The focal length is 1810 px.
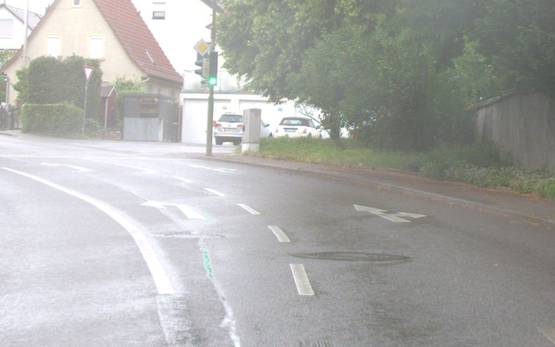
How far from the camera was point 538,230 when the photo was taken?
23359 mm

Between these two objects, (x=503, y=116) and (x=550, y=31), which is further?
(x=503, y=116)

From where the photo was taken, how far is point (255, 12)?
206ft

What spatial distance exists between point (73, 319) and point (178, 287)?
2401 millimetres

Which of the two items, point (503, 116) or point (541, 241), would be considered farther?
point (503, 116)

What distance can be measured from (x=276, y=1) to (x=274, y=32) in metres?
2.04

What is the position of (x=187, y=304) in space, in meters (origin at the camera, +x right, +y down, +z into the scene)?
(-0.70, 1.01, 14.12)

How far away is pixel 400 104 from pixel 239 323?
38.1 meters

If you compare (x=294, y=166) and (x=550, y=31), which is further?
(x=294, y=166)

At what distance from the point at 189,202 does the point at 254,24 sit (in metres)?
34.5

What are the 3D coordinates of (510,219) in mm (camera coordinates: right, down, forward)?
(3308, 653, 25687)

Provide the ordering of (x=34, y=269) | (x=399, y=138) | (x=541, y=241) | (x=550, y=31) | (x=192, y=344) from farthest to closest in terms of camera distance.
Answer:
(x=399, y=138), (x=550, y=31), (x=541, y=241), (x=34, y=269), (x=192, y=344)

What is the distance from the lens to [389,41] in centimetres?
5529

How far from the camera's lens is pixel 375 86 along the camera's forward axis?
170 feet

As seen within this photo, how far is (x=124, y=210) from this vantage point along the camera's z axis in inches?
1043

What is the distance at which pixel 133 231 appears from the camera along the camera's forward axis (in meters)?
21.5

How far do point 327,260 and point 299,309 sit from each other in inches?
179

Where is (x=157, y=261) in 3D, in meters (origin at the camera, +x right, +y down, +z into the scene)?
(-1.16, 0.85, 17.59)

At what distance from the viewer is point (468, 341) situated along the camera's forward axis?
12004 mm

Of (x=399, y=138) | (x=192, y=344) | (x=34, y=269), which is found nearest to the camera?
(x=192, y=344)

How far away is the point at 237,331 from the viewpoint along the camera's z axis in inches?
492

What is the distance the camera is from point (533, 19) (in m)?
34.1

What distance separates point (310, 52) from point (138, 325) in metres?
47.4
